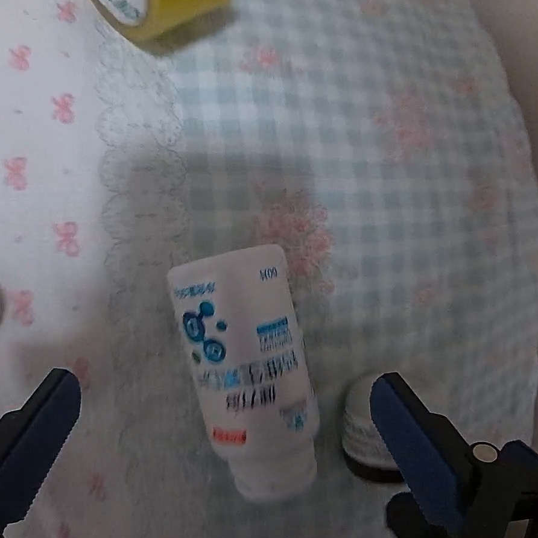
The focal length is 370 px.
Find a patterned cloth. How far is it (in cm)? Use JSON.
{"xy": [378, 102], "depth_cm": 17.4}
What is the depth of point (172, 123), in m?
0.146
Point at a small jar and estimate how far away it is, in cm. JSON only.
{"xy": [363, 434], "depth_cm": 15.2}
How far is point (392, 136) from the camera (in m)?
0.176
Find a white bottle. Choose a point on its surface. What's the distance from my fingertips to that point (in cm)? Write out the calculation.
Where the fingertips would meet: pixel (227, 374), depth ≈ 13.1 cm
White bottle: pixel (248, 368), depth ≈ 14.1 cm
Ahead = object depth − fingertip depth = 14.1 − 13.1 = 1.0 cm
Right of the fingertips ≈ 0.8 cm
Down from the fingertips ≈ 0.1 cm
Total distance = √(ahead² + right² + down²) = √(1.0² + 0.8² + 0.1²) = 1.3 cm
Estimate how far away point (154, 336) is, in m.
0.145
